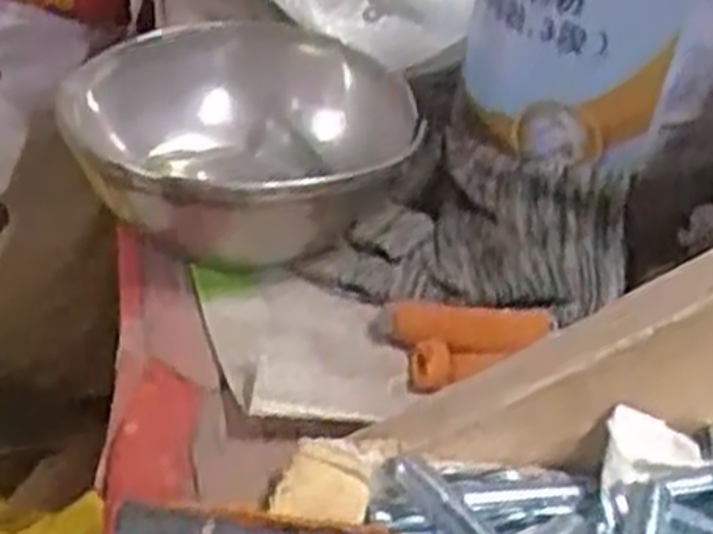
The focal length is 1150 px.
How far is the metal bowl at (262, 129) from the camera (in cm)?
50.3
